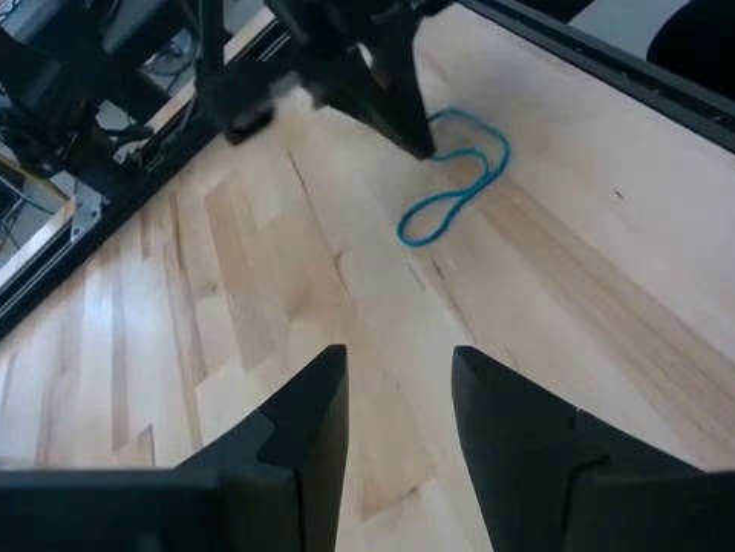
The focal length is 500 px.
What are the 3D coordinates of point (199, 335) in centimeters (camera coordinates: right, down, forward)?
(-12.6, 4.4, 36.8)

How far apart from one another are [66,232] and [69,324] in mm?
142

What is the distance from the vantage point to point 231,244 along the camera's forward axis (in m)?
0.40

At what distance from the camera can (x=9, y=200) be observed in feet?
12.62

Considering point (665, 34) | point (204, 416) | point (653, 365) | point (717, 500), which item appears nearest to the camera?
point (717, 500)

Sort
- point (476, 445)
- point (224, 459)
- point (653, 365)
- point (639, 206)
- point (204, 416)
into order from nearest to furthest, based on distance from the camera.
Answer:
point (224, 459) → point (476, 445) → point (653, 365) → point (639, 206) → point (204, 416)

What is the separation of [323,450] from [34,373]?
539 mm

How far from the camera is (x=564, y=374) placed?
21.2 cm

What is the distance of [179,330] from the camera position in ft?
1.27

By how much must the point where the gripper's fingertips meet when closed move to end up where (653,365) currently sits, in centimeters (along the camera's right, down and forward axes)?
(10.4, 1.5, 8.6)

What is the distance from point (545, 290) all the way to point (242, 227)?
0.839 ft

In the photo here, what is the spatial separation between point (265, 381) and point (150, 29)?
0.66 meters

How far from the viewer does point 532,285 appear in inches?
9.46

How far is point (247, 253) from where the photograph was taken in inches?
15.15

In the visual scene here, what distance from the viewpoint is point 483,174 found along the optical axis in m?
0.29

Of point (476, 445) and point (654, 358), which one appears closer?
point (476, 445)

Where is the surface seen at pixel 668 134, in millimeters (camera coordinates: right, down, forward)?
(144, -68, 239)

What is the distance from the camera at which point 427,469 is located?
0.22m

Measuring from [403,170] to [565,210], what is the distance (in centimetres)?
11.6

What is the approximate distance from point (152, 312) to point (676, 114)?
394 mm

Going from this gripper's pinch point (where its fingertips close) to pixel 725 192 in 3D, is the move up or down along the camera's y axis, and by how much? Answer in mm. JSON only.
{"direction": "up", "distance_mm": 55}

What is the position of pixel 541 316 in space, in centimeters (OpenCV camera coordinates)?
(8.0, 1.9, 23.0)

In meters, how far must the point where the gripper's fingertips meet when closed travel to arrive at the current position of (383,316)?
0.17

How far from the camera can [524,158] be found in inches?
11.02

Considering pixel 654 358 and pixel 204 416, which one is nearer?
pixel 654 358

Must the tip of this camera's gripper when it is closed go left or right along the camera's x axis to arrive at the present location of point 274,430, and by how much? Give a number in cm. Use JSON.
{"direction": "left", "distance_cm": 2.0}

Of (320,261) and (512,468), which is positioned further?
(320,261)
